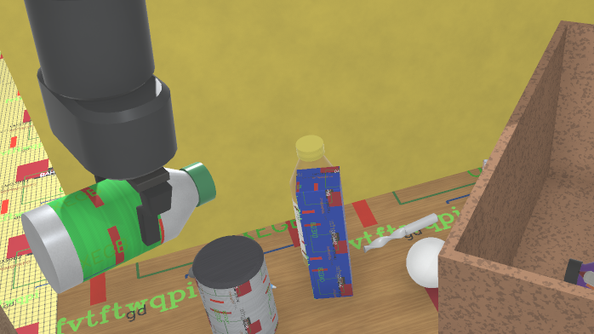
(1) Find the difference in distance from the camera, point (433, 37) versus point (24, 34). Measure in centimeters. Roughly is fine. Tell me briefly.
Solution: The gap is 16 cm.
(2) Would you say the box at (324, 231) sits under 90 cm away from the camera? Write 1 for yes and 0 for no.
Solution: 1
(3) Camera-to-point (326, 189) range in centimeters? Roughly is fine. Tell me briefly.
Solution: 68 cm from the camera.
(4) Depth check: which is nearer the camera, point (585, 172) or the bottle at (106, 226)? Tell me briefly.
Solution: I'd say the bottle at (106, 226).
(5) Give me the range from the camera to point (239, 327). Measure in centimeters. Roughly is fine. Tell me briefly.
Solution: 71 cm or so.
